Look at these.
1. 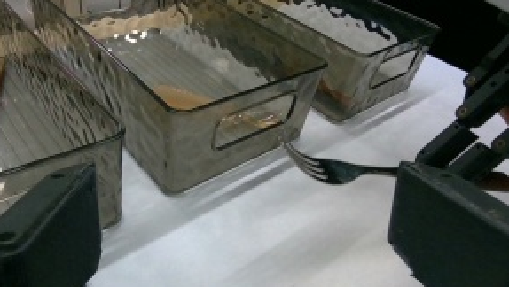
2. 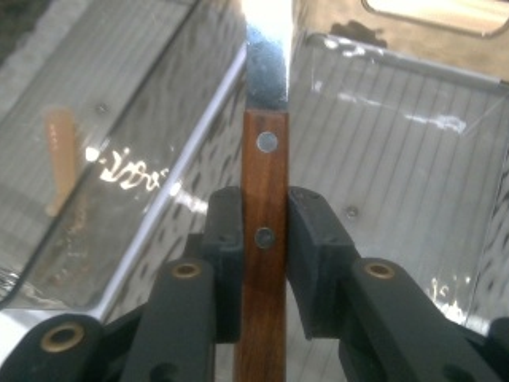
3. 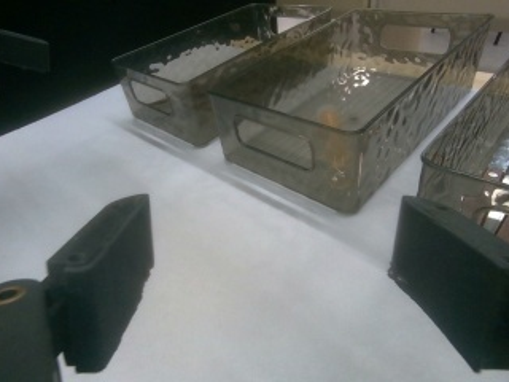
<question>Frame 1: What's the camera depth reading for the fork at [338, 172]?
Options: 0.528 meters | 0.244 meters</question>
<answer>0.244 meters</answer>
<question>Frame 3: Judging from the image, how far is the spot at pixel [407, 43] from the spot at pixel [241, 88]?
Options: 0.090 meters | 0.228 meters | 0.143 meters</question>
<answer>0.228 meters</answer>
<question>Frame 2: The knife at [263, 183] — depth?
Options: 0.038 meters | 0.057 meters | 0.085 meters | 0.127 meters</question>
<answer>0.085 meters</answer>
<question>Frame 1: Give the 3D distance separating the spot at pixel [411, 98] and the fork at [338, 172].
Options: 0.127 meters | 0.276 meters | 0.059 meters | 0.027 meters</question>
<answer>0.276 meters</answer>
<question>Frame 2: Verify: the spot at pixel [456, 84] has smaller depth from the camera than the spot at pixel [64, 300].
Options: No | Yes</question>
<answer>No</answer>
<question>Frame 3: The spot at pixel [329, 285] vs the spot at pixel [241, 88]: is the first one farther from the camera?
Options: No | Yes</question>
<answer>No</answer>
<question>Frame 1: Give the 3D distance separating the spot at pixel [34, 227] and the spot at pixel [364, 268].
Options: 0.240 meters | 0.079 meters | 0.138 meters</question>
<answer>0.240 meters</answer>
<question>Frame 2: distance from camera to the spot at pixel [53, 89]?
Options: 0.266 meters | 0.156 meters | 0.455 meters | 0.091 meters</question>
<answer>0.266 meters</answer>
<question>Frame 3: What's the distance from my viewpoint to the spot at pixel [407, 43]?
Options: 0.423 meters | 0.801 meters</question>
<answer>0.423 meters</answer>
